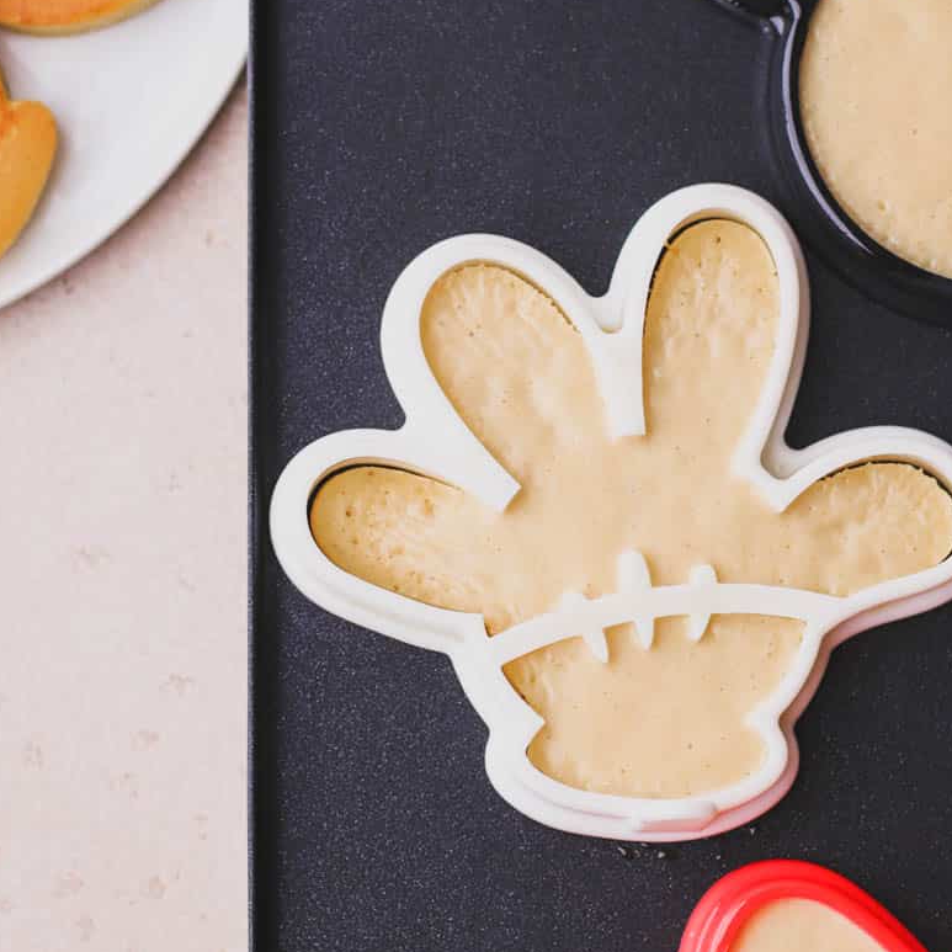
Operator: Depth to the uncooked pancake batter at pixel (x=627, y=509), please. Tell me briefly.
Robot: Close to 0.478 m.
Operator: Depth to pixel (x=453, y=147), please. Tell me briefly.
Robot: Close to 0.498 m.
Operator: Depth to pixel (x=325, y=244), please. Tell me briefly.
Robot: Close to 0.499 m.
